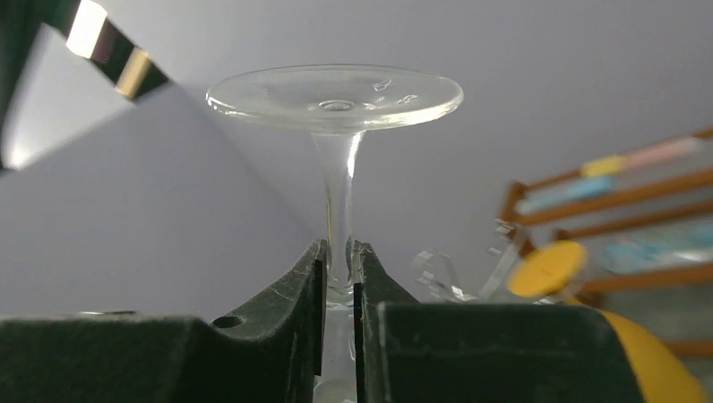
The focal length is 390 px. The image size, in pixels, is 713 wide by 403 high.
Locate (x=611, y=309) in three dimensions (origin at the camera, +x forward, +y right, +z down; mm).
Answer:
(668, 444, 188)

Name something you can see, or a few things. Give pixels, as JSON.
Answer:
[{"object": "stem", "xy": [337, 191]}]

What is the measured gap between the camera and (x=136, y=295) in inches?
32.09

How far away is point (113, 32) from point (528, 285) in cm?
116.5

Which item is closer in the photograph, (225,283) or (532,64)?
(532,64)

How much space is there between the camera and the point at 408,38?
2.207 ft

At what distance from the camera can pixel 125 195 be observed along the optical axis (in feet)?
2.829

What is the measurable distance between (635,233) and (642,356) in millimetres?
282

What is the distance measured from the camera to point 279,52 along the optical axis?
81.2cm

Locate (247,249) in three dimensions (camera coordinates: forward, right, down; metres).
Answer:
(1.009, -0.282, 0.124)

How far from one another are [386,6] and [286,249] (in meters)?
0.678

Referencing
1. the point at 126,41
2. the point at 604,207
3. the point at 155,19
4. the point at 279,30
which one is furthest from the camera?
the point at 126,41

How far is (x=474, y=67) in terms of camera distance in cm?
64.7

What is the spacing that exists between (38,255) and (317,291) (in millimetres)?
866

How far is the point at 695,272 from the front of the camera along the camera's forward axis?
0.457 metres

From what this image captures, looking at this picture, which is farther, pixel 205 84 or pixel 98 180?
pixel 205 84

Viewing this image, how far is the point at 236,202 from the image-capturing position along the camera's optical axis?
3.372ft

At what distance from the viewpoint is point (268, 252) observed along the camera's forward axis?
1044mm
